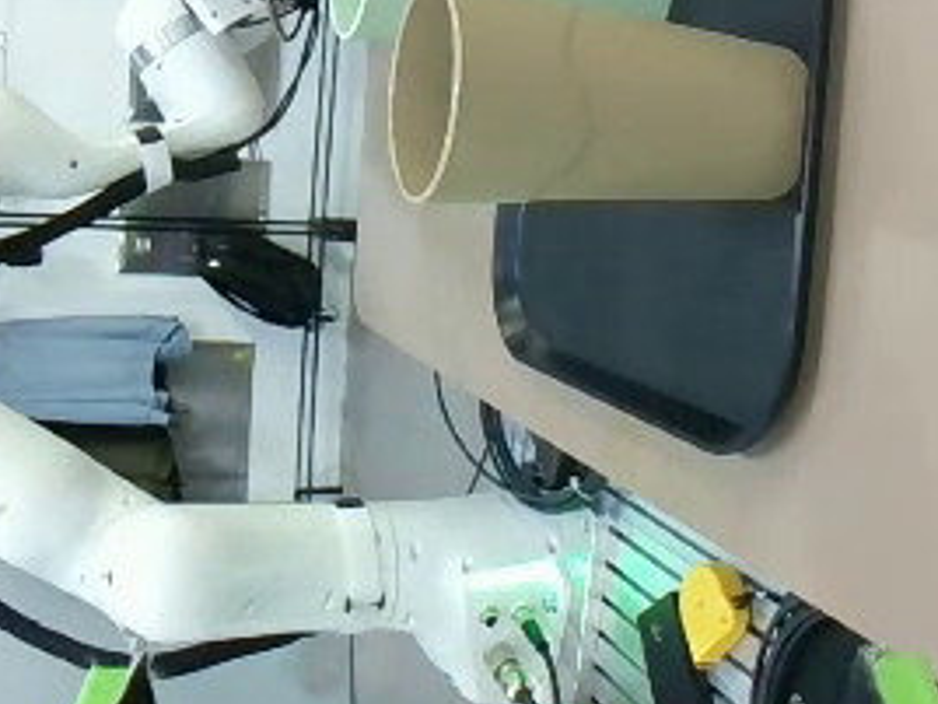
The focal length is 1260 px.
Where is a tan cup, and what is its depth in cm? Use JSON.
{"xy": [523, 99], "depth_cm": 43.9}
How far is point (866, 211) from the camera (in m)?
0.468
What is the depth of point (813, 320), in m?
0.501
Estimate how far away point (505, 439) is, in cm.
110.1
